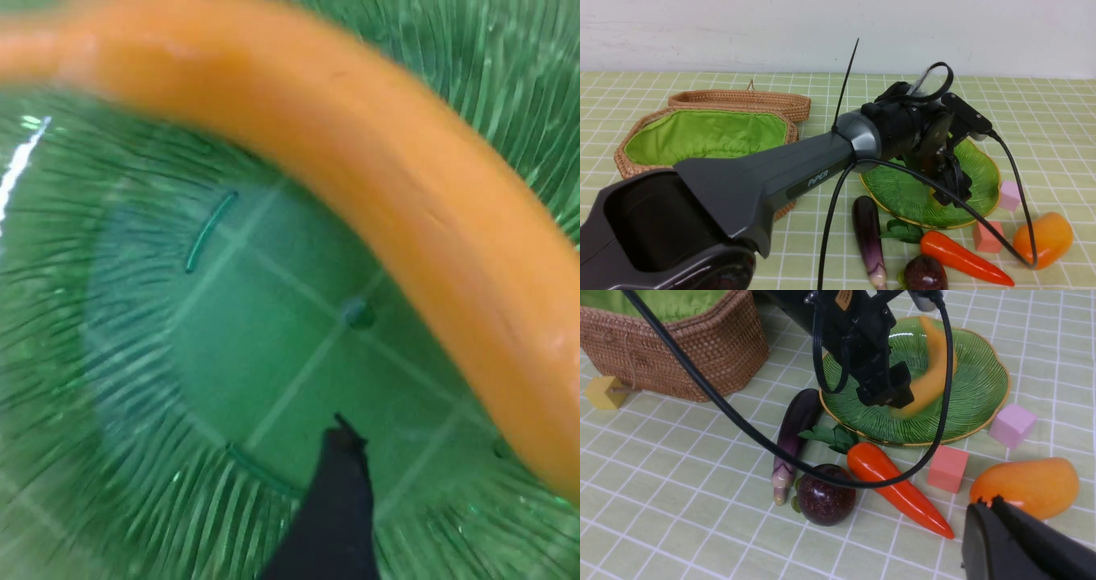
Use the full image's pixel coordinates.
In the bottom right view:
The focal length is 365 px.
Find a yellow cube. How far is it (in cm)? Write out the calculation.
Location: (602, 393)
Edge pixels: (596, 407), (617, 378)
Apparent size = sqrt((617 - 596)^2 + (407 - 378)^2) = 36 px
Actual size ≈ 5.4 cm
Distance from the camera = focal length * actual size / apparent size = 365 * 5.4 / 36 = 54.8 cm
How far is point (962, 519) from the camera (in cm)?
39.2
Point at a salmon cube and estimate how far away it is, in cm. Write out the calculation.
Location: (948, 468)
Edge pixels: (941, 489), (953, 448)
Apparent size = sqrt((953 - 941)^2 + (489 - 448)^2) = 43 px
Actual size ≈ 4.8 cm
Distance from the camera = focal length * actual size / apparent size = 365 * 4.8 / 43 = 40.7 cm
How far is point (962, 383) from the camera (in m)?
0.52
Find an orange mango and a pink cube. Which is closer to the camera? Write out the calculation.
Orange mango: pixel (1023, 488), depth ≈ 35.1 cm
Pink cube: pixel (1011, 424), depth ≈ 42.5 cm
Compare the depths: 35.1 < 42.5
Closer: orange mango
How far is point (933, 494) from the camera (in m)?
0.41
